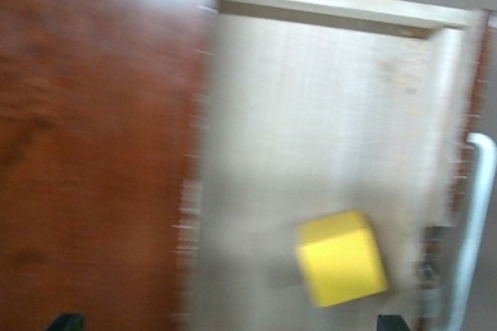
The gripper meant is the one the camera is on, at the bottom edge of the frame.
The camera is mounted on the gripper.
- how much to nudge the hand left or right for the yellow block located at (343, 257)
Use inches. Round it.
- Right 3 in
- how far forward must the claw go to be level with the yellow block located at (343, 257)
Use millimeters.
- 187 mm
